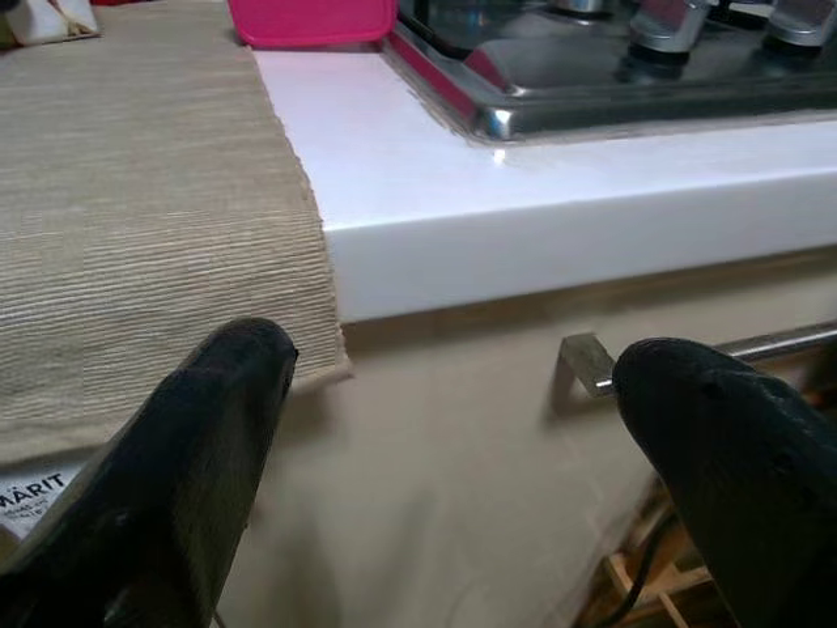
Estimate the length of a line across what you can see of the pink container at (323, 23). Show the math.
True span ≈ 8.9 cm
Edge pixels: (234, 23), (392, 23)
Apparent span = 392 − 234 = 158 px
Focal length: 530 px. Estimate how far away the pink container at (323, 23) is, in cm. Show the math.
Distance = focal length × true span / apparent span = 530 × 8.9 / 158 = 29.9 cm
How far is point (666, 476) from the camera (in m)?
0.09
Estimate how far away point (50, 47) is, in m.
0.29
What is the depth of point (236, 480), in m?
0.07
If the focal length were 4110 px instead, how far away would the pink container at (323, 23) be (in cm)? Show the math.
Distance = focal length × true span / apparent span = 4110 × 8.9 / 158 = 231.5 cm
